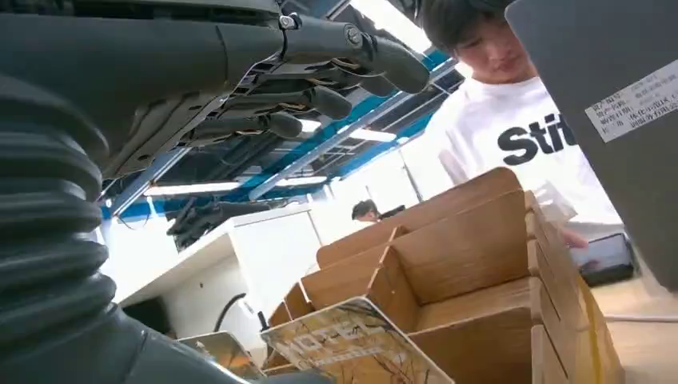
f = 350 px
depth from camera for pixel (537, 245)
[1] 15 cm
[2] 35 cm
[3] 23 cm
1
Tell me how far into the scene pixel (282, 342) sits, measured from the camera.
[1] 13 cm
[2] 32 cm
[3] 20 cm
1
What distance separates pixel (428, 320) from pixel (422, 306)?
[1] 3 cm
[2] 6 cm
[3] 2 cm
3
